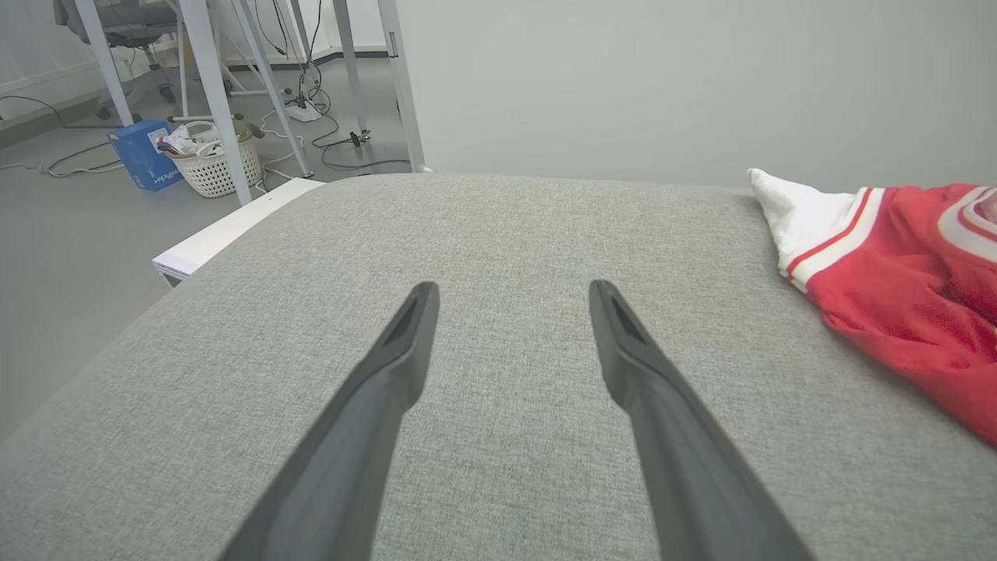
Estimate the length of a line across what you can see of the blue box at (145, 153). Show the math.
True size: about 21.6 cm
Opposite edges: (135, 123), (158, 189)
Apparent size = sqrt((158 - 135)^2 + (189 - 123)^2) = 70 px
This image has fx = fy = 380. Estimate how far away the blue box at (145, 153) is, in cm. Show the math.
Depth = focal length * true size / apparent size = 380 * 21.6 / 70 = 117.3 cm
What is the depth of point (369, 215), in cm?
32.8
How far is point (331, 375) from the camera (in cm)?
19.7
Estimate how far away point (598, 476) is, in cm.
14.9
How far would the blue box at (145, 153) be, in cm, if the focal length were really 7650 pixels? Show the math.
Depth = focal length * true size / apparent size = 7650 * 21.6 / 70 = 2360.6 cm
